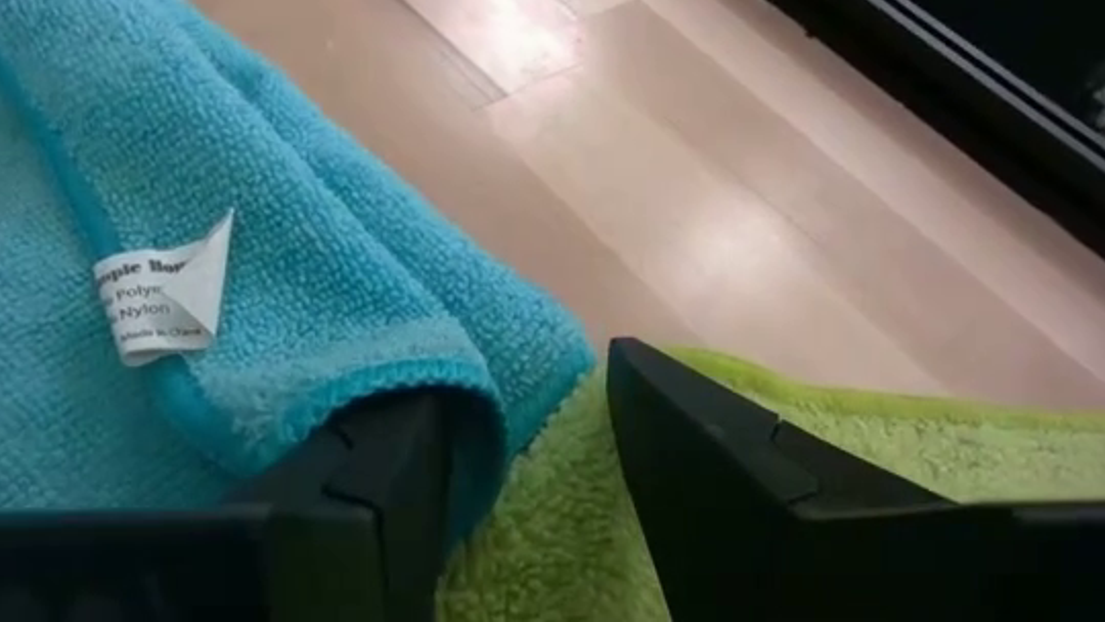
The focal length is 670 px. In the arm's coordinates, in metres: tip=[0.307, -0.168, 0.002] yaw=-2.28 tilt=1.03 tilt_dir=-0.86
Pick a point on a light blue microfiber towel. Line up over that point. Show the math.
Light blue microfiber towel: pixel (62, 121)
Going straight down, the gripper lands at: (547, 363)
Error right in the picture ≈ -0.083 m
Error up in the picture ≈ 0.030 m
Picture right, in the arm's axes = (cos(yaw), sin(yaw)) = (cos(-2.28), sin(-2.28)) = (-0.651, -0.759)
Picture up, in the arm's axes = (-sin(yaw), cos(yaw)) = (0.759, -0.651)
Move = error right * picture right + error up * picture up = -0.083 * (-0.651, -0.759) + 0.030 * (0.759, -0.651) = (0.077, 0.043) m
Target = tip + move = (0.307, -0.168) + (0.077, 0.043) = (0.384, -0.125) m
Distance to move = sqrt(0.077^2 + 0.043^2) = 0.088 m
Lined up already (within 0.02 m)? 0.088 >= 0.02, so no
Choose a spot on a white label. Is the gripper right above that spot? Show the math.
White label: pixel (156, 285)
Going straight down, the gripper lands at: (547, 363)
Error right in the picture ≈ -0.059 m
Error up in the picture ≈ 0.002 m
Picture right, in the arm's axes = (cos(yaw), sin(yaw)) = (cos(-2.28), sin(-2.28)) = (-0.651, -0.759)
Picture up, in the arm's axes = (-sin(yaw), cos(yaw)) = (0.759, -0.651)
Move = error right * picture right + error up * picture up = -0.059 * (-0.651, -0.759) + 0.002 * (0.759, -0.651) = (0.040, 0.043) m
Target = tip + move = (0.307, -0.168) + (0.040, 0.043) = (0.347, -0.125) m
Distance to move = sqrt(0.040^2 + 0.043^2) = 0.059 m
Lined up (within 0.02 m)? 0.059 >= 0.02, so no
